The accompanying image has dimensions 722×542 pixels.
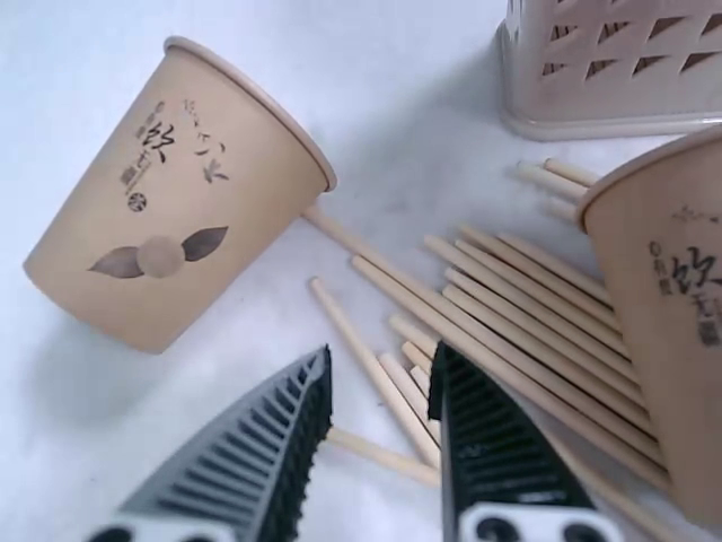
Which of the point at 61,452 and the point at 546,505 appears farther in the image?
the point at 61,452

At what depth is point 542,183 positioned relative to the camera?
0.580 feet

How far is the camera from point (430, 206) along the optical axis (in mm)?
180

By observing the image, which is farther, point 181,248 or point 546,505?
point 181,248

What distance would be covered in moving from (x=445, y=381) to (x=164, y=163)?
9.0cm

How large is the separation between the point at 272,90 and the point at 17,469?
0.16 m

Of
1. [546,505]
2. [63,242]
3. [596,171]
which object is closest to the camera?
[546,505]

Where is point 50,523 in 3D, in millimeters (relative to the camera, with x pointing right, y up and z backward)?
(-92, -79, -157)

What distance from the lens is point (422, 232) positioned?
177mm

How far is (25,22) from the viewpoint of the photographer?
0.24 metres

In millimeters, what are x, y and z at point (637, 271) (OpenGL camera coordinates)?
(66, -2, -118)

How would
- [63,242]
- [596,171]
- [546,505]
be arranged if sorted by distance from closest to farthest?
1. [546,505]
2. [63,242]
3. [596,171]

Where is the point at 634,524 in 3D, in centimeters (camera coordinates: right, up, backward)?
(7.6, -6.9, -13.7)

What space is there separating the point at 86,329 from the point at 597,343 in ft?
0.55

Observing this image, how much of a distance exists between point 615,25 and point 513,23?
0.04 meters

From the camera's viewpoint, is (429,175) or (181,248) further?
(429,175)

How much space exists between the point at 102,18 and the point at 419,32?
145mm

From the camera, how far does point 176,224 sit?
136 millimetres

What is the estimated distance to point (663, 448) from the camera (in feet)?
0.40

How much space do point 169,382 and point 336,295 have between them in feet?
0.20

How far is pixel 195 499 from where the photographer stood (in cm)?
8.5

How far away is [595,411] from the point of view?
147 millimetres

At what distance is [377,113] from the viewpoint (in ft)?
0.65
